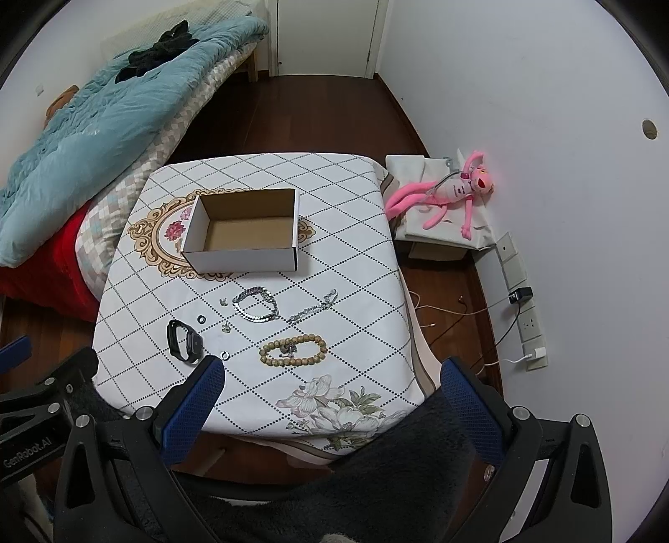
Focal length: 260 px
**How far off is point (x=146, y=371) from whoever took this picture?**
Estimated at 32.6 centimeters.

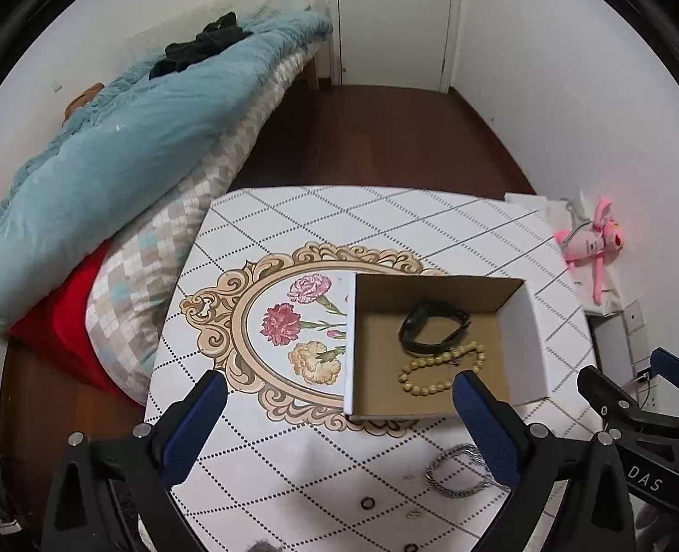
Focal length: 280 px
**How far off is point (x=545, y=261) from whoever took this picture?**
Estimated at 33.0 centimeters.

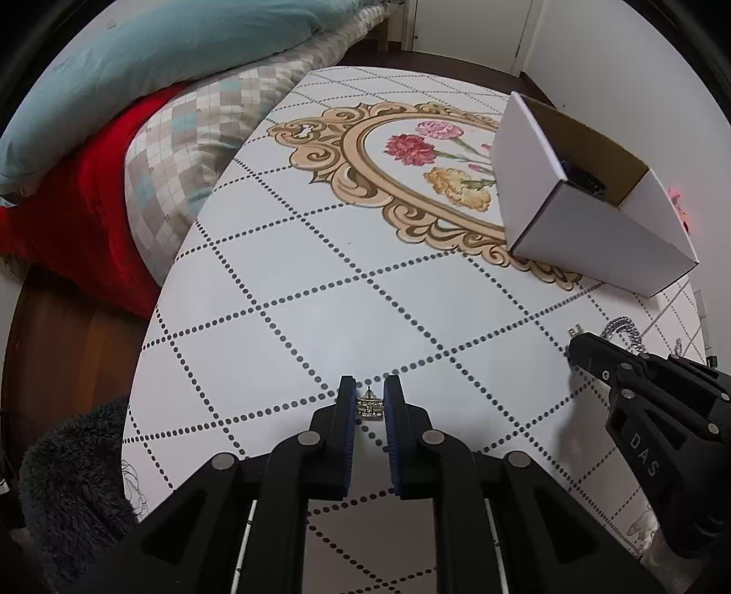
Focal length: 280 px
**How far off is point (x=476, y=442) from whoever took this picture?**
Estimated at 12.9 centimeters.

